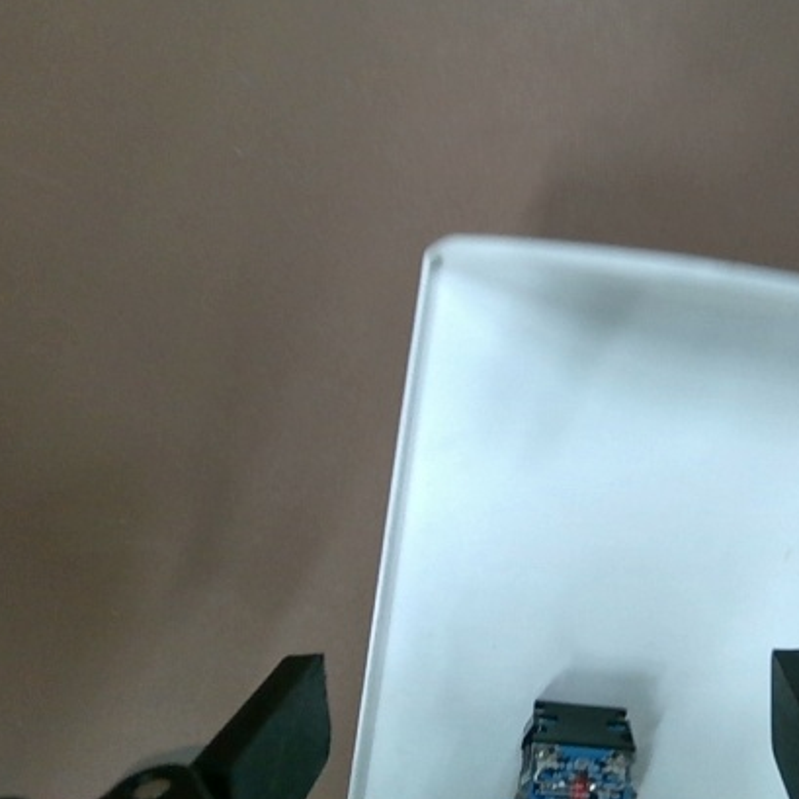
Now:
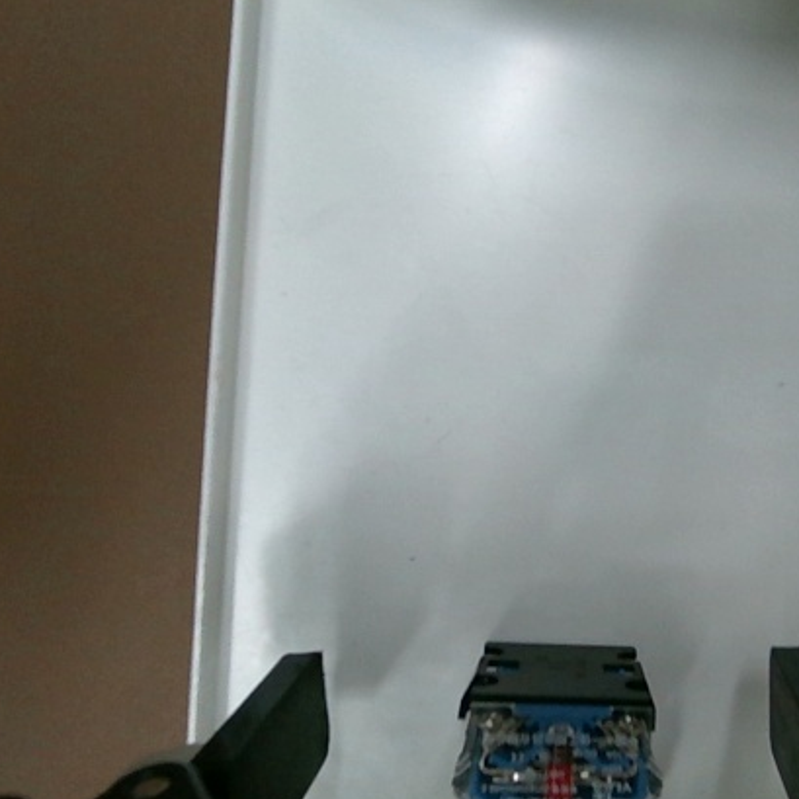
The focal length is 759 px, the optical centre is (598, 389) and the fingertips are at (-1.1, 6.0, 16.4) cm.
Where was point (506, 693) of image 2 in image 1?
[551, 738]
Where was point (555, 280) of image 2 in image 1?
[593, 486]
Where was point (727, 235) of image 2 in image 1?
[700, 464]
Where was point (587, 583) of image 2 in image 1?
[600, 668]
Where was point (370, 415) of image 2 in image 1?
[474, 559]
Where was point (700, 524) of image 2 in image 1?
[671, 636]
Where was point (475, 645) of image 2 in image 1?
[529, 703]
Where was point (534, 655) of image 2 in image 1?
[566, 712]
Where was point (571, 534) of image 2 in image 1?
[592, 638]
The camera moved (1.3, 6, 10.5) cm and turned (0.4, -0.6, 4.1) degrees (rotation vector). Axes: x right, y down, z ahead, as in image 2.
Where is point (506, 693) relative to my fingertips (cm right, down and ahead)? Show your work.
Match in image 1: (551, 738)
Lens distortion: small
Corrected for the turn = (551, 738) rotated by (-0.4, 0.6, -4.1) degrees = (584, 746)
Disparity in x = 584 − 506 = 78 px
Pixels from centre = 584 − 598 = -14 px
Depth = (focal length × move right − pixels from centre × move ahead) / disparity = (759 × 1.3 − (-14) × 10.5) / 78 = (986.7 − (-147)) / 78 = 1133.7 / 78 = 14.5 cm
Right of the camera = (x − centre x) × depth / focal length = (506 − 598) × 14.5 / 759 = -1.8 cm
Down from the camera = (y − centre y) × depth / focal length = (693 − 389) × 14.5 / 759 = 5.8 cm
From the fingertips = (right, down, depth) − fingertips = (-1.8, 5.8, 14.5) − (-1.1, 6.0, 16.4) = (-0.7, -0.2, -1.9) cm
Between the fingers? yes
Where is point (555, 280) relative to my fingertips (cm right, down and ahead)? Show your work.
Match in image 1: (593, 486)
Lens distortion: small
Corrected for the turn = (593, 486) rotated by (-0.4, 0.6, -4.1) degrees = (608, 491)
Disparity in y = 491 − 280 = 211 px
Pixels from centre = 491 − 389 = 102 px
Depth = (focal length × move down − pixels from centre × move ahead) / disparity = (759 × 6 − 102 × 10.5) / 211 = (4554 − 1071) / 211 = 3483 / 211 = 16.5 cm
Right of the camera = (x − centre x) × depth / focal length = (555 − 598) × 16.5 / 759 = -0.9 cm
Down from the camera = (y − centre y) × depth / focal length = (280 − 389) × 16.5 / 759 = -2.4 cm
From the fingertips = (right, down, depth) − fingertips = (-0.9, -2.4, 16.5) − (-1.1, 6.0, 16.4) = (0.2, -8.4, 0.1) cm
Between the fingers? no
